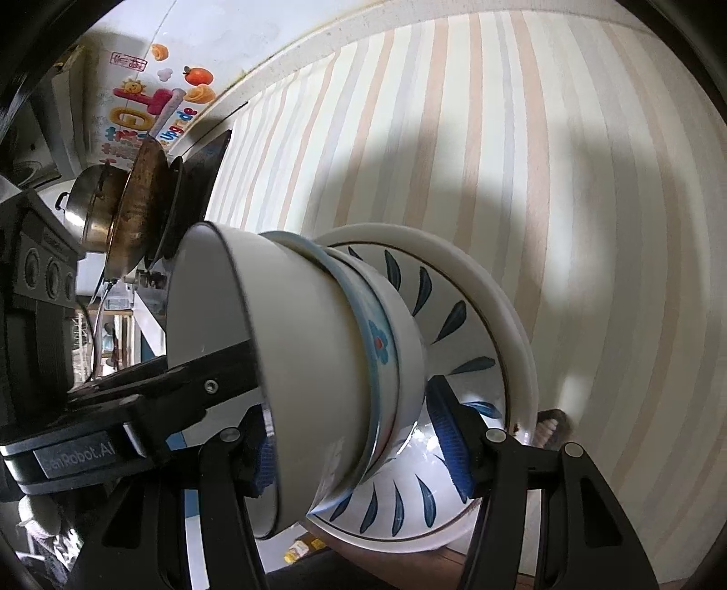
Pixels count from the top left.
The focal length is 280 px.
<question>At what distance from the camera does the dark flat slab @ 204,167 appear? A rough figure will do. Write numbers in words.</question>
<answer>Forty-three centimetres</answer>
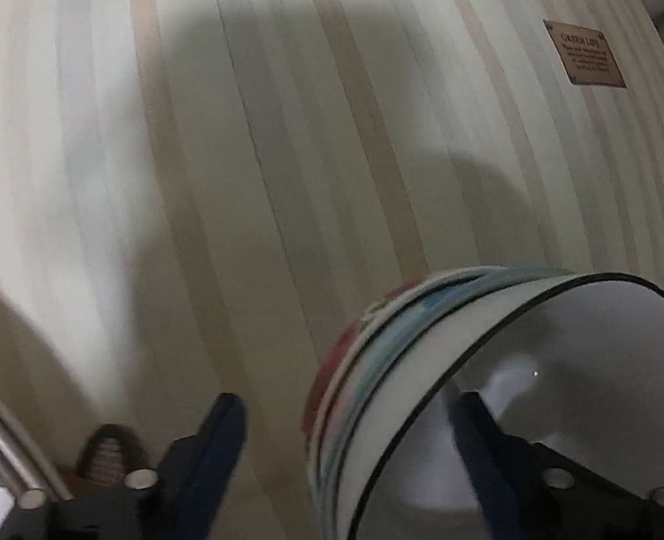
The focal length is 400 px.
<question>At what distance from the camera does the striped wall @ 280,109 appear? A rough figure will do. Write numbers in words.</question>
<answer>Seventeen centimetres</answer>
